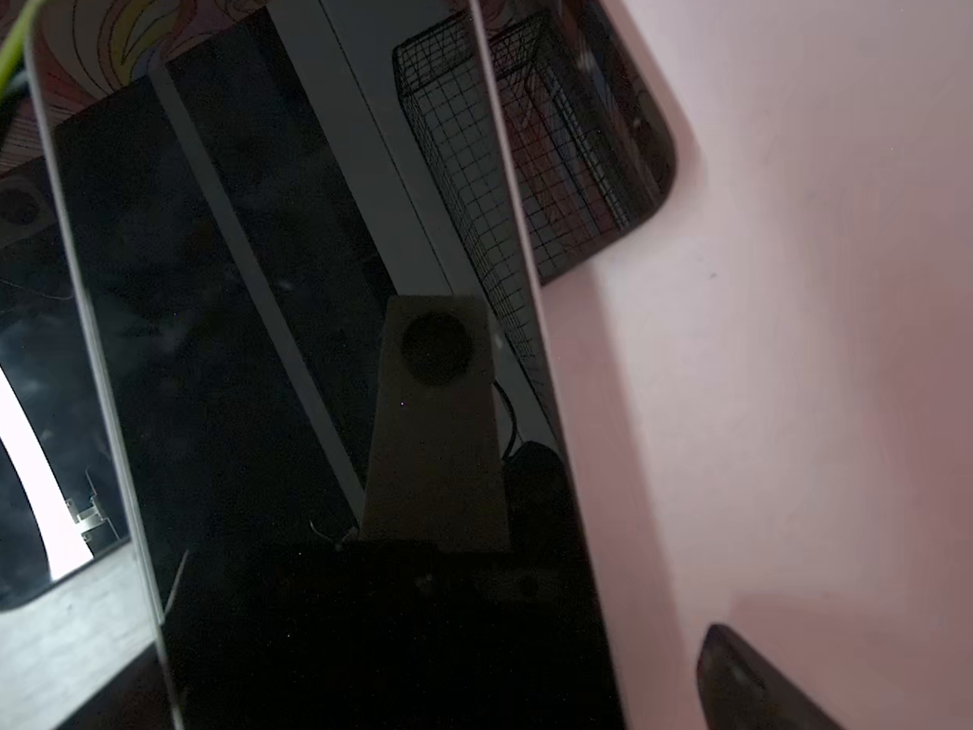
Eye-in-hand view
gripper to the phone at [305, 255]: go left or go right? left
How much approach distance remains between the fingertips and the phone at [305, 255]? 3.1 centimeters
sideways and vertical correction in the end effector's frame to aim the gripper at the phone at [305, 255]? 2.7 centimeters left, 6.0 centimeters up
